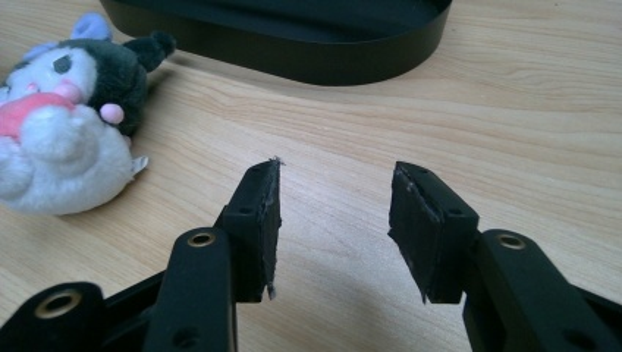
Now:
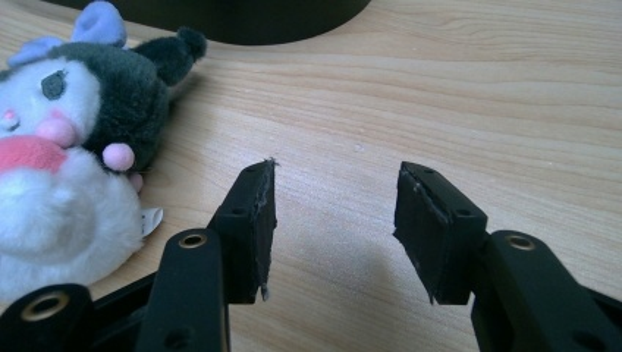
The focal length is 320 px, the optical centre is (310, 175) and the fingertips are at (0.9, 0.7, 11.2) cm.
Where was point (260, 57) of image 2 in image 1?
[335, 97]
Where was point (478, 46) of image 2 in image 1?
[546, 96]
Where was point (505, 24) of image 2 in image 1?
[571, 75]
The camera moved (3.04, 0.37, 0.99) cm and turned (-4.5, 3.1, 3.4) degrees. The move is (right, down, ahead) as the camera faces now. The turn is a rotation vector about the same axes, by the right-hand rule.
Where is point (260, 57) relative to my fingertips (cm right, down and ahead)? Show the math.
In image 1: (335, 97)
Lens distortion: small
Without the rotation = (335, 97) rotated by (4.5, -3.1, -3.4) degrees = (312, 69)
Shift in x = 312 − 260 = 52 px
Pixels from centre = 312 − 310 = 2 px
Depth = (focal length × move right − pixels from centre × move ahead) ÷ shift = (320 × 3.04 − 2 × 0.99) ÷ 52 = (972.8 − 1.98) ÷ 52 = 970.82 ÷ 52 = 18.7 cm
Right of the camera = (x − centre x) × depth ÷ focal length = (260 − 310) × 18.7 ÷ 320 = -2.9 cm
Down from the camera = (y − centre y) × depth ÷ focal length = (57 − 175) × 18.7 ÷ 320 = -6.9 cm
From the fingertips = (right, down, depth) − fingertips = (-2.9, -6.9, 18.7) − (0.9, 0.7, 11.2) = (-3.8, -7.6, 7.5) cm
Between the fingers? no
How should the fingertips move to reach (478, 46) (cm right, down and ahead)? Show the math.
In image 1: (546, 96)
Lens distortion: small
Without the rotation = (546, 96) rotated by (4.5, -3.1, -3.4) degrees = (520, 59)
Shift in x = 520 − 478 = 42 px
Pixels from centre = 520 − 310 = 210 px
Depth = (focal length × move right − pixels from centre × move ahead) ÷ shift = (320 × 3.04 − 210 × 0.99) ÷ 42 = (972.8 − 207.9) ÷ 42 = 764.9 ÷ 42 = 18.2 cm
Right of the camera ≈ 9.7 cm
Down from the camera ≈ -7.4 cm
From the fingertips = (right, down, depth) − fingertips = (9.7, -7.4, 18.2) − (0.9, 0.7, 11.2) = (8.8, -8.1, 7.0) cm
Between the fingers? no
